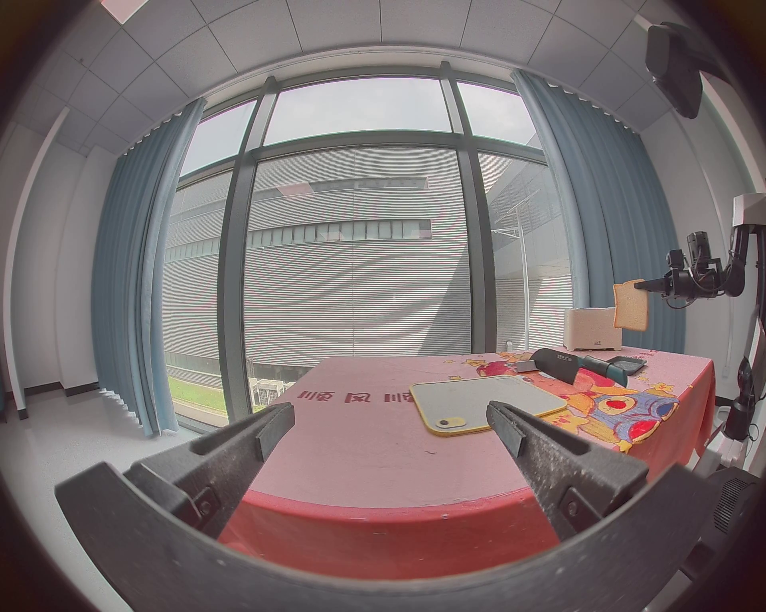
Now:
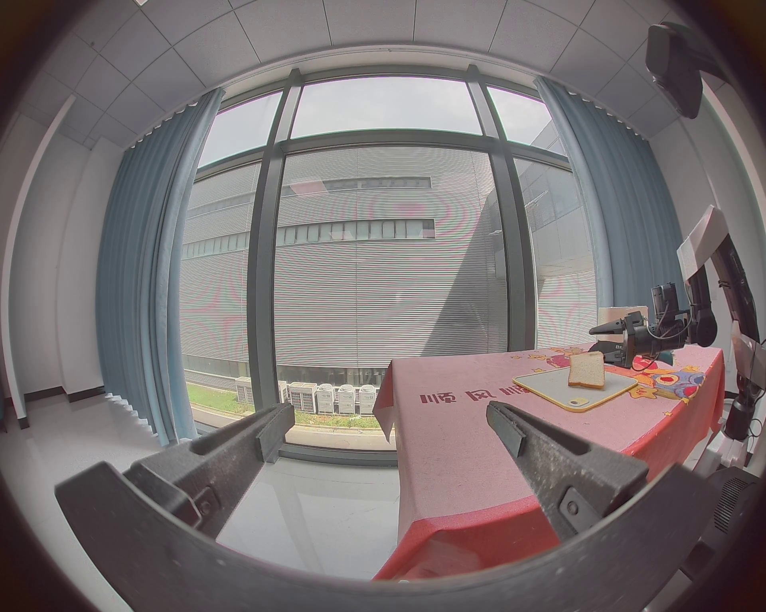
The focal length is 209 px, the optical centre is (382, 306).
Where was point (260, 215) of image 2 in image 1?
[230, 221]
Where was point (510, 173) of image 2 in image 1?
[473, 170]
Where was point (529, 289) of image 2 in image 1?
[490, 290]
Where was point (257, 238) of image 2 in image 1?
[226, 243]
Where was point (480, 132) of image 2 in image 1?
[449, 129]
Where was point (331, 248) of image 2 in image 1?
[294, 250]
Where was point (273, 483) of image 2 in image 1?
hidden
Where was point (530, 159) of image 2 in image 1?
[508, 155]
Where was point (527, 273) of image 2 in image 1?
[488, 273]
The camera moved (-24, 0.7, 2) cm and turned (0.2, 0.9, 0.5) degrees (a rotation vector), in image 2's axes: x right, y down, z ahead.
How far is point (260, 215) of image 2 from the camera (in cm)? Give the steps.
Match in image 1: (230, 221)
Lens distortion: too large to triangulate
Depth: about 93.0 cm
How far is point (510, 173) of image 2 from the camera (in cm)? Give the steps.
Match in image 1: (473, 170)
Lens distortion: too large to triangulate
Depth: about 95.6 cm
